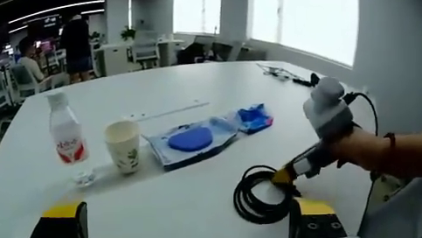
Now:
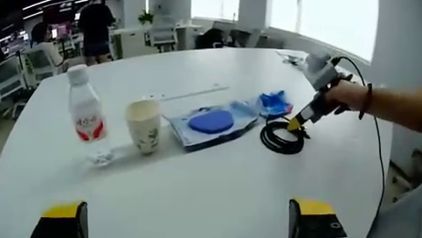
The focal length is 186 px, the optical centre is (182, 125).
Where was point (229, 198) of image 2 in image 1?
[209, 214]
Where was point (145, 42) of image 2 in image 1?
[127, 58]
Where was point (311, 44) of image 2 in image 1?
[293, 54]
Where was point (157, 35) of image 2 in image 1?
[139, 51]
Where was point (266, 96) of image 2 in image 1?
[244, 111]
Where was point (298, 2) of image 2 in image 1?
[278, 12]
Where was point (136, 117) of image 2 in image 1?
[115, 139]
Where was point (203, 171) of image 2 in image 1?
[182, 189]
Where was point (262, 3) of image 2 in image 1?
[243, 16]
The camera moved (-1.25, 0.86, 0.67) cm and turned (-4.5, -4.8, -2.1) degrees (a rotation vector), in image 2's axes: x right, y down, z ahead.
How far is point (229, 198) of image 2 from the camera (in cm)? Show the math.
Match in image 1: (209, 214)
Lens distortion: too large to triangulate
Depth ~ 25.8 cm
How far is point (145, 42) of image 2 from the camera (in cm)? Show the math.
Match in image 1: (127, 58)
Lens distortion: too large to triangulate
Depth ~ 295.9 cm
